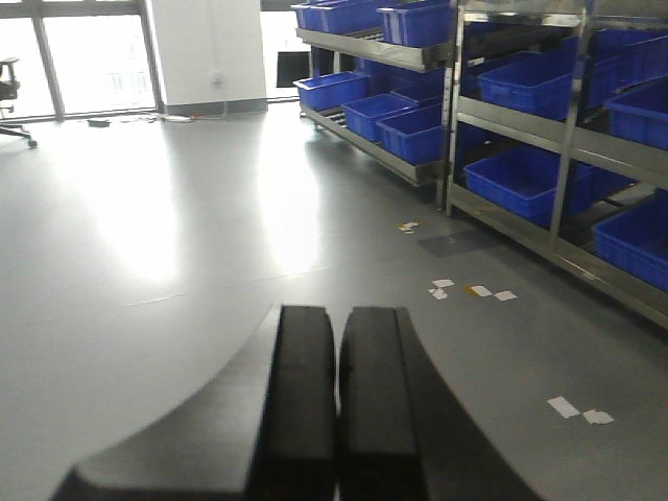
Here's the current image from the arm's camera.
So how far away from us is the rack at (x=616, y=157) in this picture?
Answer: 1.64 metres
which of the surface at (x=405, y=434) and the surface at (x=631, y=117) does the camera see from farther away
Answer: the surface at (x=631, y=117)
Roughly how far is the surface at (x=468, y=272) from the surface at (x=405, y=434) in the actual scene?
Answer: 2.01 metres
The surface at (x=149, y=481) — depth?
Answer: 0.06 metres
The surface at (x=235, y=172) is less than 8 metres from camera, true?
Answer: yes
